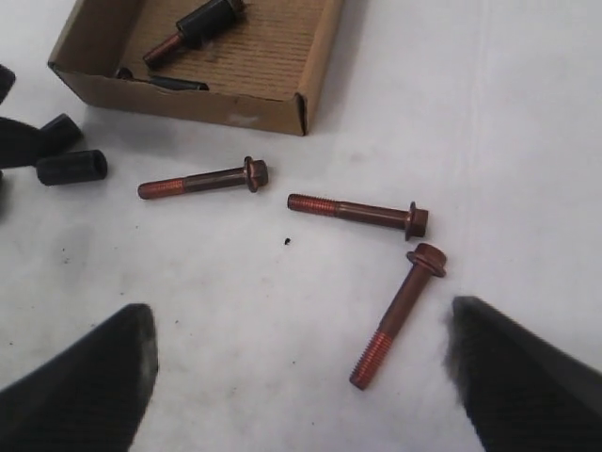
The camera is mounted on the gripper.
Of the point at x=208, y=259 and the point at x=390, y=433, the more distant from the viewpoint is the point at x=208, y=259.
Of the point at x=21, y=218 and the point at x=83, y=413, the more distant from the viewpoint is the point at x=21, y=218.
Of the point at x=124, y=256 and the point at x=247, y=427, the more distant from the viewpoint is the point at x=124, y=256.
